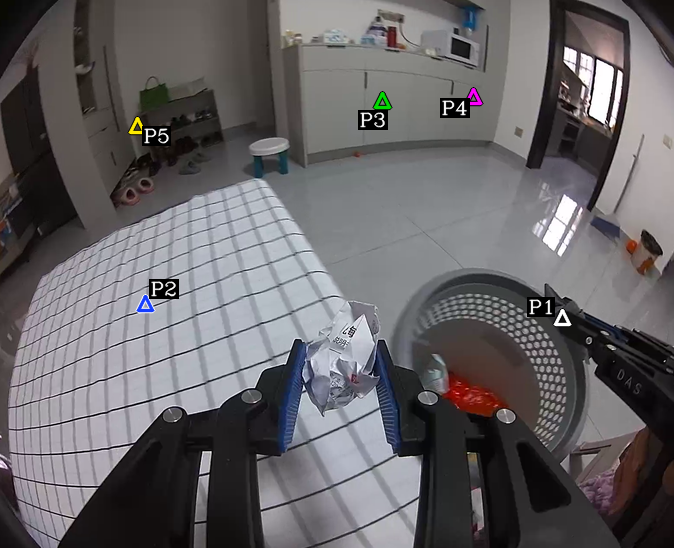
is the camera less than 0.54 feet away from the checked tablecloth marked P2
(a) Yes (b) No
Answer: (b)
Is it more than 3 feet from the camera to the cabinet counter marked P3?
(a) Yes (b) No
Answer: (a)
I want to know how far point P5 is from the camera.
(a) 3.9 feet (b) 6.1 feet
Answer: (b)
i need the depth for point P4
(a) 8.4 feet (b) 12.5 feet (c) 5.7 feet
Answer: (c)
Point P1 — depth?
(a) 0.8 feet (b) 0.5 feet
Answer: (b)
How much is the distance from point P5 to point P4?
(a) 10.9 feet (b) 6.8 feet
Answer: (a)
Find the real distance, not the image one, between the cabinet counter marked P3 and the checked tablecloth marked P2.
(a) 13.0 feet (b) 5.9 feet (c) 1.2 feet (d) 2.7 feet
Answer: (b)
